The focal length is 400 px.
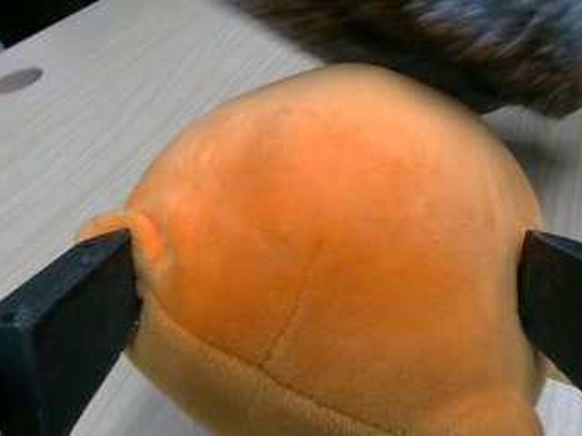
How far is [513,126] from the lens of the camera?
24.2 cm

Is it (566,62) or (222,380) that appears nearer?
(222,380)

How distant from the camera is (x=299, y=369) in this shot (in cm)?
7.1

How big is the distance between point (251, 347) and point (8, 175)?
0.913 ft

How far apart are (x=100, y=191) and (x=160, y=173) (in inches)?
7.15

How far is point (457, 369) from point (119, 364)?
0.145 metres

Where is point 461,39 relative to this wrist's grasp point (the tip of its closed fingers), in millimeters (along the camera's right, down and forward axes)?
(40, -59, 3)

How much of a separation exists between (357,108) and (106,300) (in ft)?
0.205

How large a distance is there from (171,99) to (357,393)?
0.966 ft

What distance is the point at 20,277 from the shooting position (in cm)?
20.6

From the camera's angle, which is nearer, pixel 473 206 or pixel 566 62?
pixel 473 206

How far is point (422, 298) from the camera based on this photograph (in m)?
0.071

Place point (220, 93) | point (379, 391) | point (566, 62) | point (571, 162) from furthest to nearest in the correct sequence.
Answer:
point (220, 93)
point (571, 162)
point (566, 62)
point (379, 391)

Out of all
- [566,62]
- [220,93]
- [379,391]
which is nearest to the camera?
[379,391]

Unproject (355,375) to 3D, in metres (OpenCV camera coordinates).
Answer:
(0.011, 0.028, 0.070)

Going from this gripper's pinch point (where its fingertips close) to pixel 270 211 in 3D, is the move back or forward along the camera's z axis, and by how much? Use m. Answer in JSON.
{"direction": "back", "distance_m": 0.036}

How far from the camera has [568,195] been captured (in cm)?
20.0

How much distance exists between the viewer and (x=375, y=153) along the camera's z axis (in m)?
0.078

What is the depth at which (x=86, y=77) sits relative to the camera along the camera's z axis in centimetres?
35.9

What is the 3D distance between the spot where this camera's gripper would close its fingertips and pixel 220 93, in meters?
0.233

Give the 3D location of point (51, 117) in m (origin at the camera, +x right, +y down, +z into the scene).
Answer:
(-0.195, -0.082, 0.318)

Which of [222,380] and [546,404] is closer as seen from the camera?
[222,380]

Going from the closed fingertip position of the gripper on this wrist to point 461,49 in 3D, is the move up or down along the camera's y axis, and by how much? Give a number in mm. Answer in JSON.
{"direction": "up", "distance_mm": 57}

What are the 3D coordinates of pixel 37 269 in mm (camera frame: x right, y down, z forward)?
(-135, 28, 208)

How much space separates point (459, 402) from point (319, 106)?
6.2 centimetres

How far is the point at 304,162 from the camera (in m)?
0.078

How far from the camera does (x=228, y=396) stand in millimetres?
77
